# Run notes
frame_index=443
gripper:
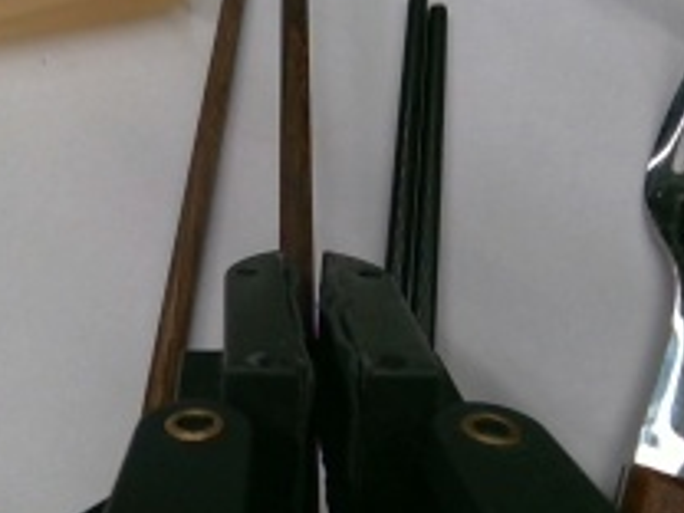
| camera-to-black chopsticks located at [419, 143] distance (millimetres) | 161 |
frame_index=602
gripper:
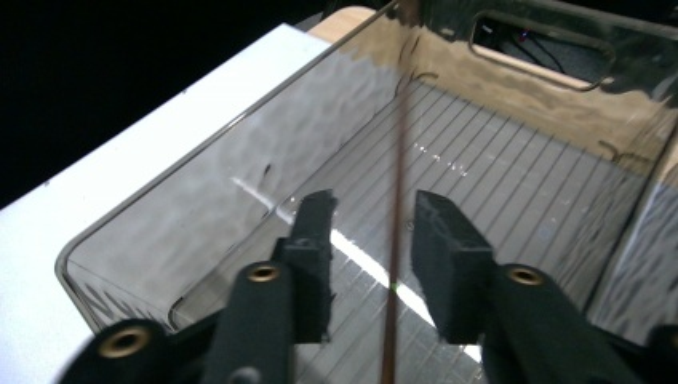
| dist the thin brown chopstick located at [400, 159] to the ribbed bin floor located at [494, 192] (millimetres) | 62 |
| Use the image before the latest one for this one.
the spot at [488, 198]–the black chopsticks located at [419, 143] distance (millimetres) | 19 |
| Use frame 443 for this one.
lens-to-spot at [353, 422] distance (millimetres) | 74 |
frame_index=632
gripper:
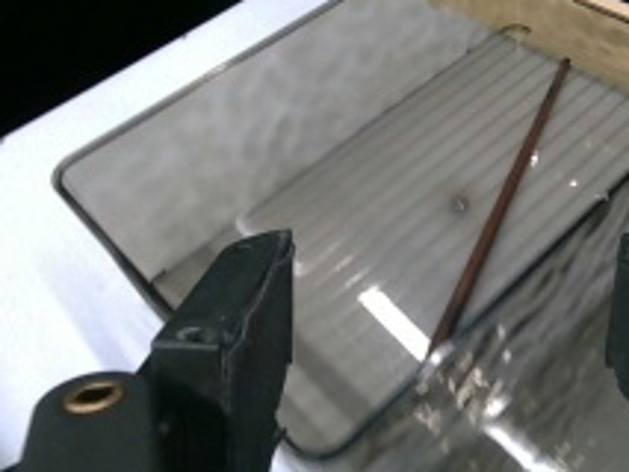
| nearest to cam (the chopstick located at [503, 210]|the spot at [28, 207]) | chopstick located at [503, 210] |
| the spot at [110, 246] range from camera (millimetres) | 212 |
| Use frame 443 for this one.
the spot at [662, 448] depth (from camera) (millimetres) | 134 |
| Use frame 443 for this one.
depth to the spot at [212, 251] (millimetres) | 148 |
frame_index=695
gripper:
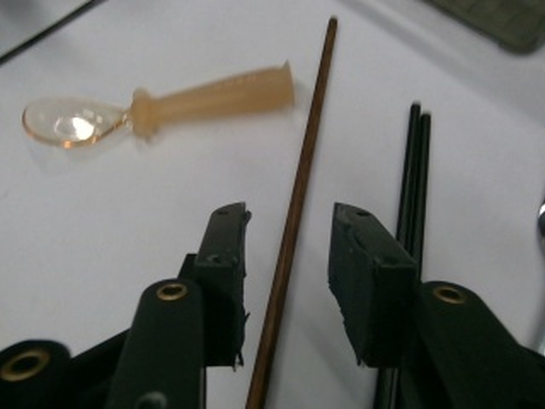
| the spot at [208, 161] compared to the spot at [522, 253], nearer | spot at [522, 253] |
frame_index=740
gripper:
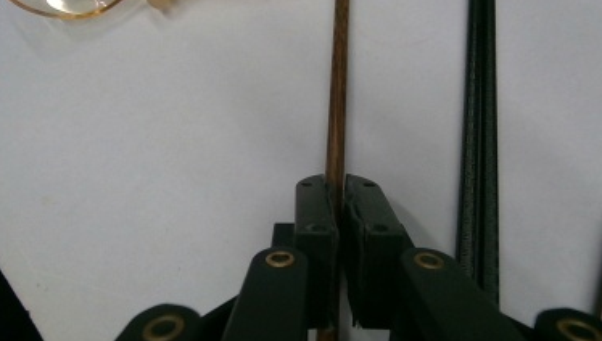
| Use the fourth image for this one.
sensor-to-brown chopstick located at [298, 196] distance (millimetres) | 159 |
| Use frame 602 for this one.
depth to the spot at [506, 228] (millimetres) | 198 |
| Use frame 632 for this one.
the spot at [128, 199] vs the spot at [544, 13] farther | spot at [544, 13] |
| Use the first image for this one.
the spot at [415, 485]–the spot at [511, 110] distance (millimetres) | 113 |
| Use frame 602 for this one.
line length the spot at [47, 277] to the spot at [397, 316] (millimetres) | 212 |
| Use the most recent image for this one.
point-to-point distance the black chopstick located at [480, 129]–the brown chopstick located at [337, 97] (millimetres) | 49 |
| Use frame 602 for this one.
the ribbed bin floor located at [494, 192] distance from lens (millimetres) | 212 |
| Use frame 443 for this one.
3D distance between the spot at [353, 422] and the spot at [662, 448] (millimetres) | 83 |
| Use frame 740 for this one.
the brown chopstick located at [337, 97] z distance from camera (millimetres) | 126 |
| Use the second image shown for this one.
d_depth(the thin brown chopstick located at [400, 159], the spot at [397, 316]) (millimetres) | 57 |
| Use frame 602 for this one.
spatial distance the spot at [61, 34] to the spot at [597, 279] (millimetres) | 410 |
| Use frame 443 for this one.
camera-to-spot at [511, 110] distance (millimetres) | 168 |
